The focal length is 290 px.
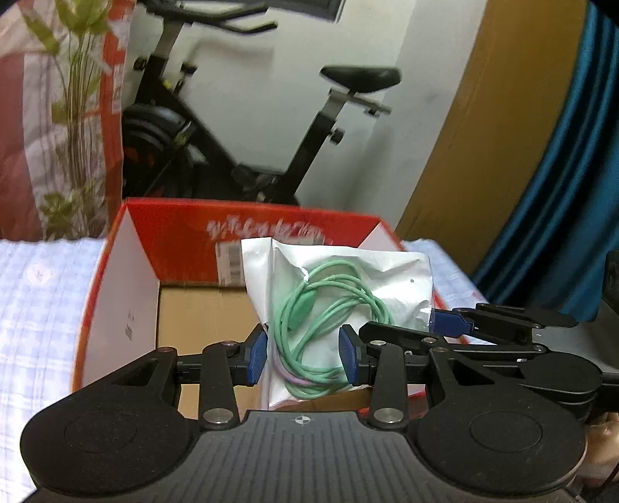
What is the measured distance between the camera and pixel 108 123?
1.977 feet

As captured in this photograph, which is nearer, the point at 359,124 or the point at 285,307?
the point at 285,307

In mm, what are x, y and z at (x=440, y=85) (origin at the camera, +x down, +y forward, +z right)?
(-520, 667, 404)

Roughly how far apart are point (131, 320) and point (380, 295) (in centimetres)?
20.6

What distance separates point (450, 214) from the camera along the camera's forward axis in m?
0.672

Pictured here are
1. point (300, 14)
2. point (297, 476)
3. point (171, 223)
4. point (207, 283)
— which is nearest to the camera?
point (297, 476)

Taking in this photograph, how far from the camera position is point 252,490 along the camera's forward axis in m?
0.038

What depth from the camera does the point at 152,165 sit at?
2.781ft

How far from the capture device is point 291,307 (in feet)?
0.469

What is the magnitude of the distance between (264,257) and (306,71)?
108.7cm

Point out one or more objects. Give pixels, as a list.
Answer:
- open red cardboard box (240, 232)
- pale blue checked cloth (39, 294)
- loosely coiled mint-green cable (321, 321)

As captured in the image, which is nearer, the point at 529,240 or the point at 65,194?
the point at 65,194

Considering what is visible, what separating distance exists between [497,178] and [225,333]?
713 mm

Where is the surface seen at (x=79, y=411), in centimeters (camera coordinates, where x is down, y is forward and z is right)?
(3.6, 4.7, -5.4)

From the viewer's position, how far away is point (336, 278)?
0.523 feet

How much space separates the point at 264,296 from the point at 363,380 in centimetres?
6.2

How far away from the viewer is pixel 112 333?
17.7 centimetres

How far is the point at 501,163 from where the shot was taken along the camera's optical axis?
22.38 inches
